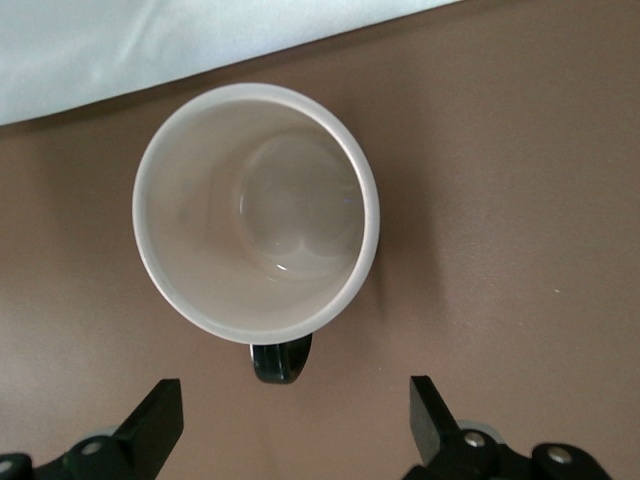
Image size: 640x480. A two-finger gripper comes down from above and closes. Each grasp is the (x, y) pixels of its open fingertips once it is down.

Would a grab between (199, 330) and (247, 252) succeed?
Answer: Yes

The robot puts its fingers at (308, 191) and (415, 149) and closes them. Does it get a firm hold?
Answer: Yes

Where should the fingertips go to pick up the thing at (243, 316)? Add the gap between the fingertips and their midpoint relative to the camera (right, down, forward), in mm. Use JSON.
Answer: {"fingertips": [[317, 228], [376, 329]], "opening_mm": 52, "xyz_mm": [11, 17, 170]}

